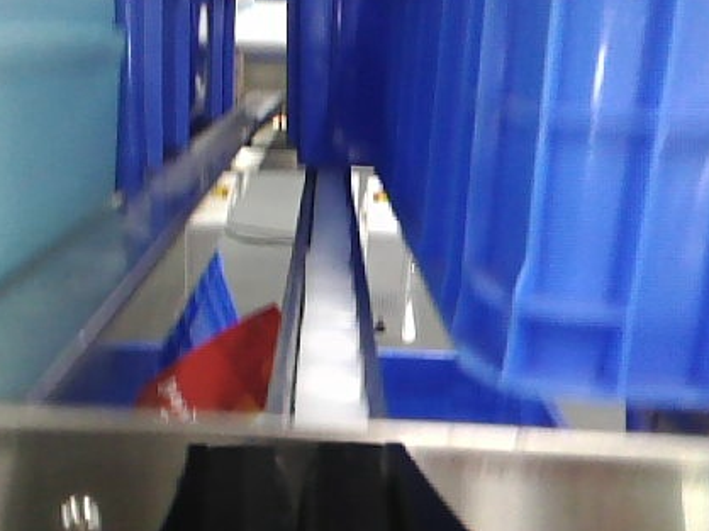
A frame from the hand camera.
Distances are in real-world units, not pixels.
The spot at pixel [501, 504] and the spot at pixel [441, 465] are 0.7 in apart.
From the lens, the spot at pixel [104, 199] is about 18.6 in away.
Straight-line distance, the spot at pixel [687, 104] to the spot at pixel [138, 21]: 14.5 in.
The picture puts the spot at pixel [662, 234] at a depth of 9.2 in.
